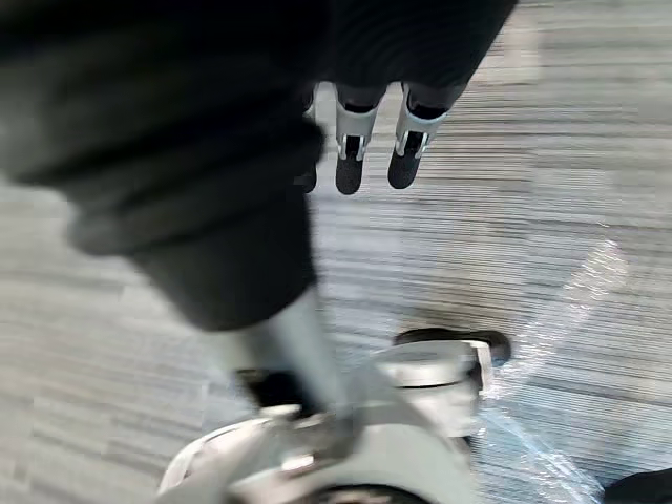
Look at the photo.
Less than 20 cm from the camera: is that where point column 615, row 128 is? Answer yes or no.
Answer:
no
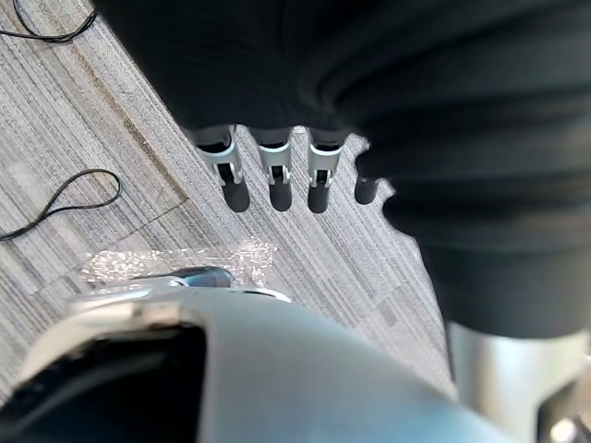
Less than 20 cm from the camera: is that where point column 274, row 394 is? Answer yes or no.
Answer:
yes
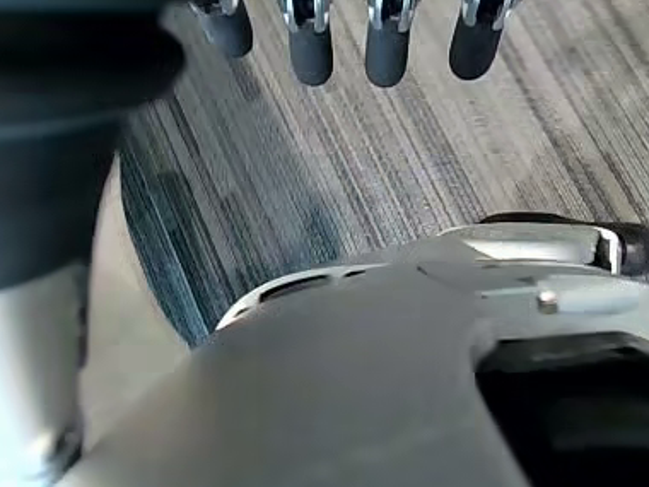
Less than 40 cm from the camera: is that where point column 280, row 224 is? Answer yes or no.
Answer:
no
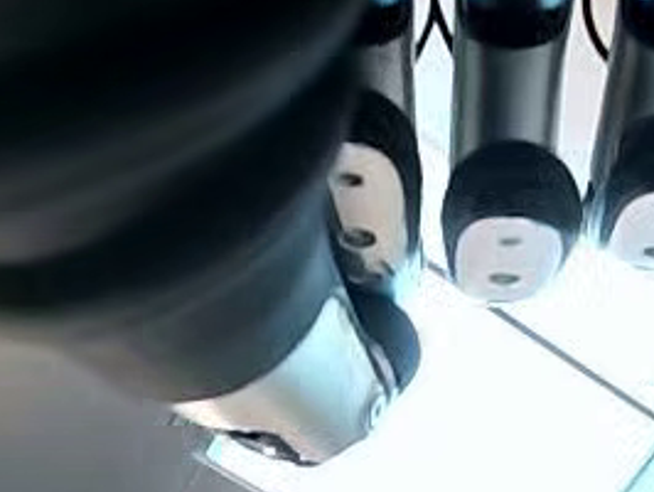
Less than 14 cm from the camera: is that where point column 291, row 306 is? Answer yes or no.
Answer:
yes
